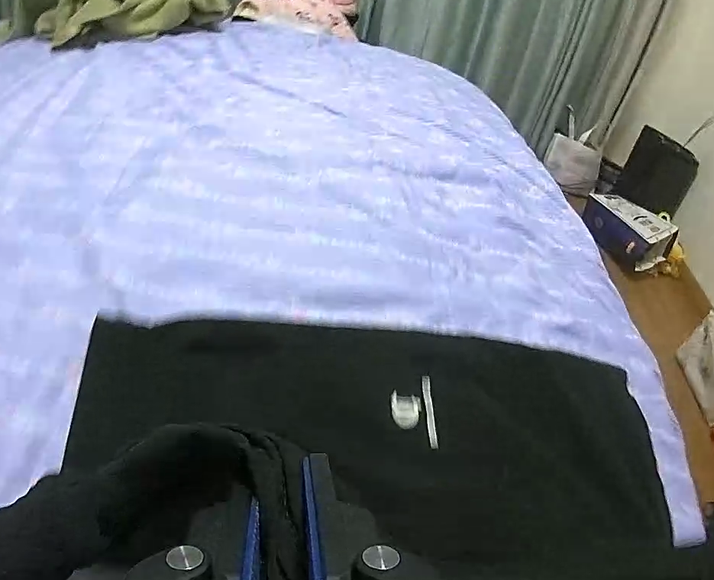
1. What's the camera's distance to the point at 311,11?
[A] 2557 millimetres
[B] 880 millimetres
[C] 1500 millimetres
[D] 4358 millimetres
[C]
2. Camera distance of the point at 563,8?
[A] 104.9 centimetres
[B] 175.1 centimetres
[B]
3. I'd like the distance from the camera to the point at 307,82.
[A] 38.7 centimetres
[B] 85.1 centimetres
[B]
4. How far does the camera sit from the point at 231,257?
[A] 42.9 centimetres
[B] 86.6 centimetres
[A]
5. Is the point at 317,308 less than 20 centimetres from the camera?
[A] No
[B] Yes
[A]
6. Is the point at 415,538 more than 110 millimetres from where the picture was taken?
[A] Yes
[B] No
[A]
